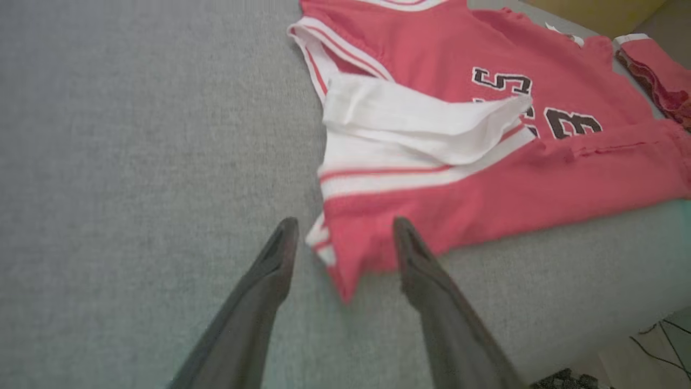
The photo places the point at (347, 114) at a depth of fifteen centimetres.
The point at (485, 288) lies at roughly fifteen centimetres from the camera.
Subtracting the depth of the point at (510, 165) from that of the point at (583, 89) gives nine centimetres.
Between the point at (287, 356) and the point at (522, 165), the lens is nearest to the point at (287, 356).
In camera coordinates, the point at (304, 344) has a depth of twelve centimetres.
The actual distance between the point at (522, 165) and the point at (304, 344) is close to eighteen centimetres.
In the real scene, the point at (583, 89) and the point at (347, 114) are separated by twenty-nine centimetres, point to point.
